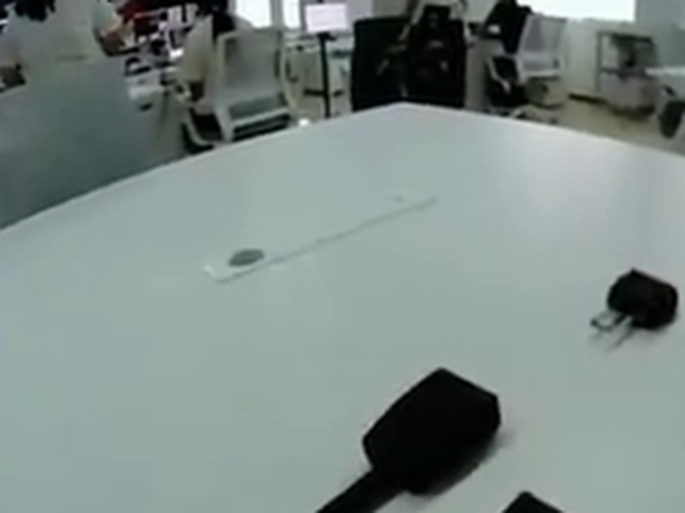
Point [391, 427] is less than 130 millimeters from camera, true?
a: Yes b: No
b: No
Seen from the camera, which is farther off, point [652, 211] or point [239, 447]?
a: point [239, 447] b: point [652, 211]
b: point [652, 211]
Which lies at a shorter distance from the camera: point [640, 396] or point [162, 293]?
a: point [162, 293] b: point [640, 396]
b: point [640, 396]
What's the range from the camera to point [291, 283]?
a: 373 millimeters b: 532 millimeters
b: 532 millimeters
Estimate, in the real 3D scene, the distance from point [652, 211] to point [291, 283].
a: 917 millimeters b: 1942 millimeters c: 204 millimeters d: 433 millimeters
d: 433 millimeters
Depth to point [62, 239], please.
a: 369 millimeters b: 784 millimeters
b: 784 millimeters
